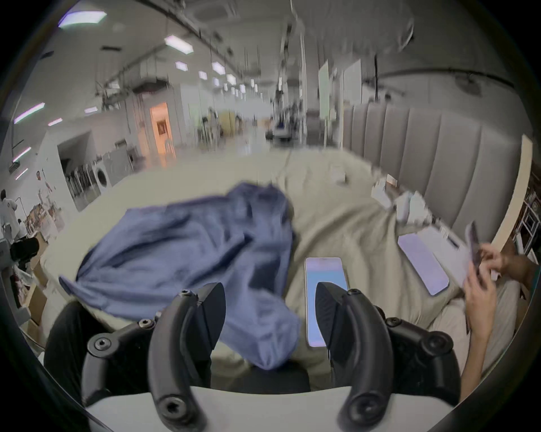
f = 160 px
Along the camera's viewing axis, the spot at column 214, row 287 is 10.1cm out.
Between the spot at column 170, row 322 and the spot at column 203, row 297, the one that lies farther from the camera is the spot at column 203, row 297.
Looking through the camera, the spot at column 326, row 315 is about 9.0cm away.
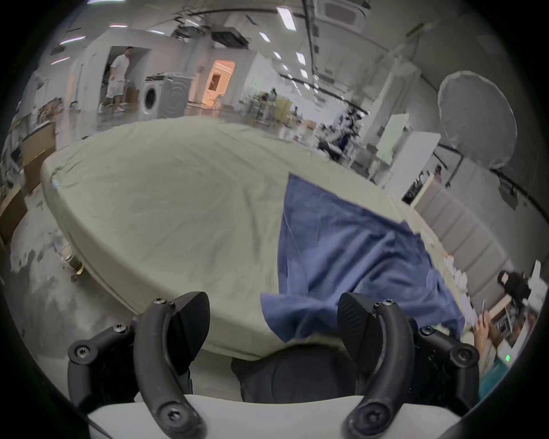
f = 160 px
Along the camera's viewing axis, the spot at column 262, row 316 is 13.8cm out.
Between the spot at column 321, row 349 and the spot at column 229, row 177, the one that lies farther from the camera is the spot at column 229, row 177.
Looking through the camera, the spot at column 364, row 335 is about 6.5cm away.
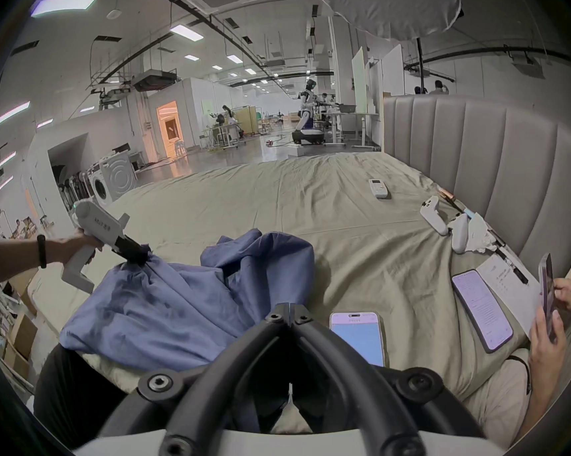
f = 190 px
Along the camera's viewing axis, the spot at column 298, row 254 is 33.0cm out.
Between the spot at column 395, row 169 and the spot at column 429, row 171, the one that lies farther from the camera is the spot at column 395, row 169.
Looking through the camera, the spot at column 268, row 254 is about 33.1cm away.
